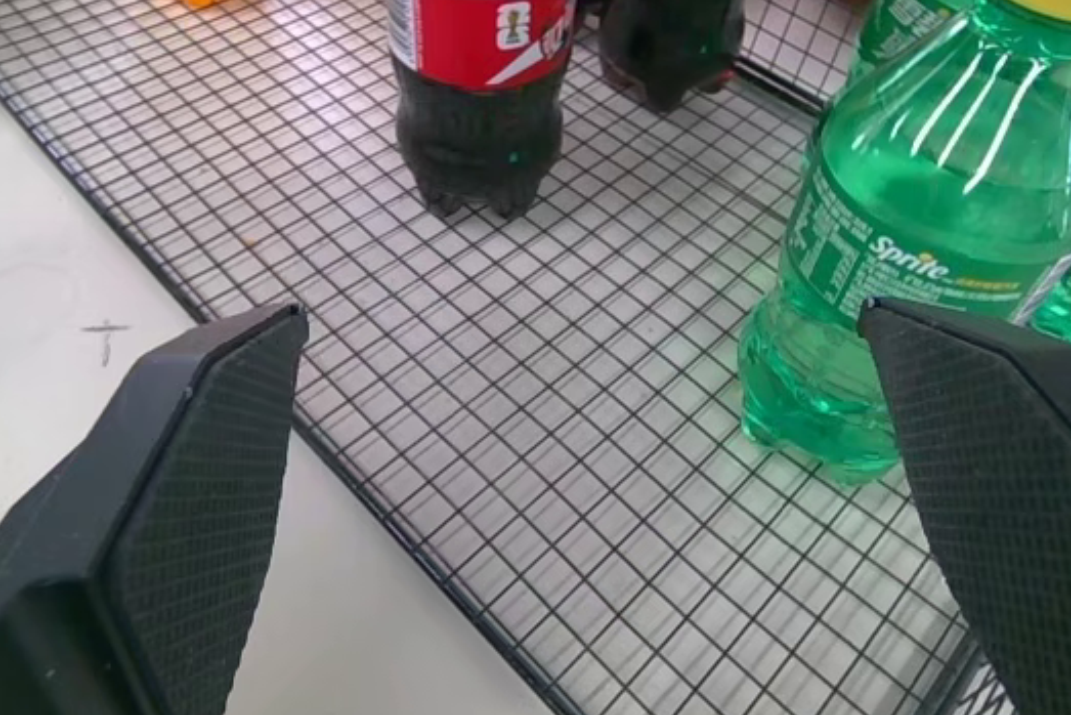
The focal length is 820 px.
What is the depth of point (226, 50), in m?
0.37
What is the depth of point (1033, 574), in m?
0.07
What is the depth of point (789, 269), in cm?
20.8
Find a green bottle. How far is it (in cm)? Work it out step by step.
Position in the image: (971, 201)
Edges: (854, 82), (1060, 261)
Span in the image = sqrt((1060 - 854)^2 + (261 - 82)^2) = 273 px
Physical span: about 5.8 cm
Depth = focal length * physical span / span in the image = 820 * 5.8 / 273 = 17.4 cm
